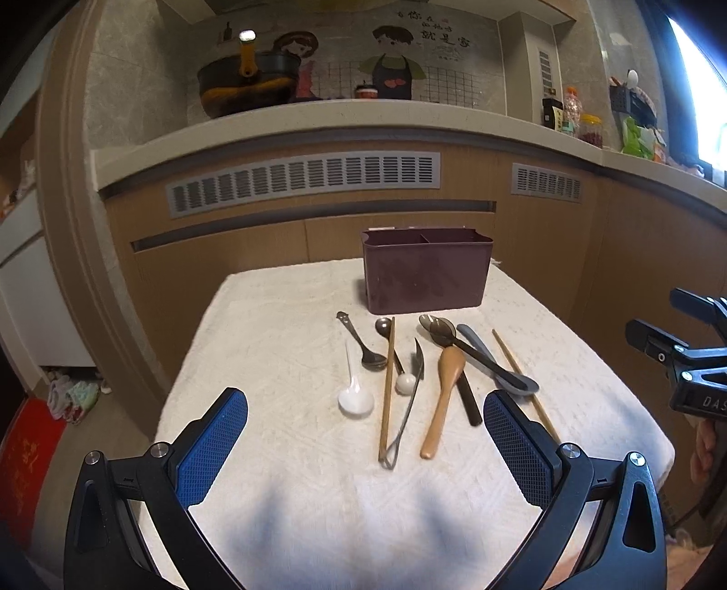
### In this image, which is closer: the caddy at <426, 277> or the table at <282, 490>?
1. the caddy
2. the table
2

### In this image, which is closer: the spot at pixel <515, 135> or the spot at pixel <440, 318>?
1. the spot at pixel <440, 318>
2. the spot at pixel <515, 135>
1

### In this image, which is closer: the spot at pixel <502, 143> or the spot at pixel <267, 115>?
1. the spot at pixel <502, 143>
2. the spot at pixel <267, 115>
2

